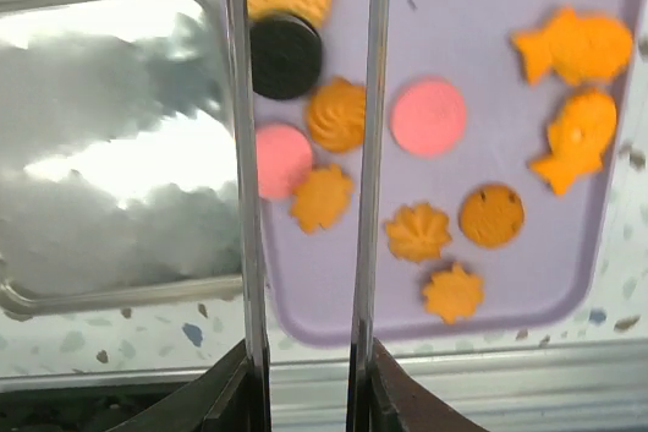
With x increasing rightward in the image, would sorting the list [the orange flower cookie at pixel column 335, row 109, the round chip cookie at pixel column 493, row 212] by ascending x leave it unchanged?
Options: yes | no
Answer: yes
If only the left half of the picture were kept, would the pink round at pixel column 430, row 111 be cropped out?
Options: yes | no
Answer: yes
If the items were numbered upward starting from the bottom of the picture, which of the round chip cookie at pixel column 493, row 212 or the orange flower cookie at pixel column 335, row 109 gets the larger number?
Options: the round chip cookie | the orange flower cookie
Answer: the orange flower cookie
From the camera's view, which side of the round chip cookie at pixel column 493, row 212 faces away from the orange flower cookie at pixel column 335, row 109, left or right, so a sideways reach there won't hit the orange flower cookie at pixel column 335, row 109?
Options: right | left
Answer: right
